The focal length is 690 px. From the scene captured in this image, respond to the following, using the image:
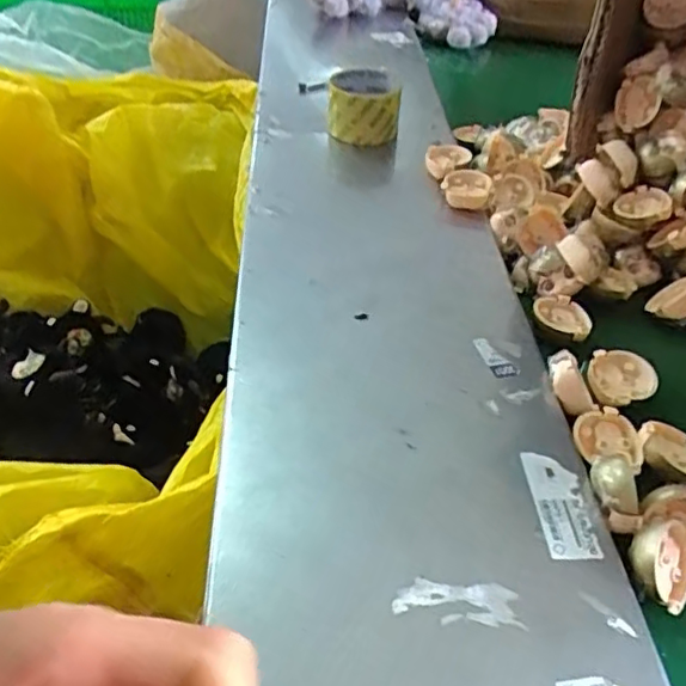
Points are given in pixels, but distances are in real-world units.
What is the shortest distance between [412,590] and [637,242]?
412 mm

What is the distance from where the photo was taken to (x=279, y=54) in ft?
4.179

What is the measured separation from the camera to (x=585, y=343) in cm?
55.1

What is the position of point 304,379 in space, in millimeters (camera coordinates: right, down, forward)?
(-29, 27, 514)

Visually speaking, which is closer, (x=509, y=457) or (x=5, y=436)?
(x=509, y=457)

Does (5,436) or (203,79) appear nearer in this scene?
(5,436)

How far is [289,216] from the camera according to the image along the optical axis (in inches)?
26.59

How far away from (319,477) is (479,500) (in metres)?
0.102

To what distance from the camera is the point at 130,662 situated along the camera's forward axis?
6.78 inches

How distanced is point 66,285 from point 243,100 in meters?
0.377

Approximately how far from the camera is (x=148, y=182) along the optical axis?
3.154 feet

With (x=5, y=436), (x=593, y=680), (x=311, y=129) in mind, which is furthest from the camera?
(x=311, y=129)

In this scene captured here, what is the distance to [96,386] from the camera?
2.990 ft

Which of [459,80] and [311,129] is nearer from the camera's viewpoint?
[311,129]

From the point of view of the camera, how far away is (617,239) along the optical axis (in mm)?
646

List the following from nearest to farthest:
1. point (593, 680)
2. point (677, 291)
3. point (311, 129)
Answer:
point (593, 680) → point (677, 291) → point (311, 129)

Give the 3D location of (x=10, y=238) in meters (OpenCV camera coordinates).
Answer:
(-0.464, -0.146, 0.962)

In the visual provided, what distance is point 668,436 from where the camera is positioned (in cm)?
48.1

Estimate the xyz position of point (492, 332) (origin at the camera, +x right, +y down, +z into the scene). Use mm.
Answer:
(119, -8, 546)

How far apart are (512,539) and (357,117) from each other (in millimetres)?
513

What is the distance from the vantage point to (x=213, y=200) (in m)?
0.968

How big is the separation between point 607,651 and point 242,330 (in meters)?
0.337

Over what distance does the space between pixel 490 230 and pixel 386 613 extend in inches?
16.28
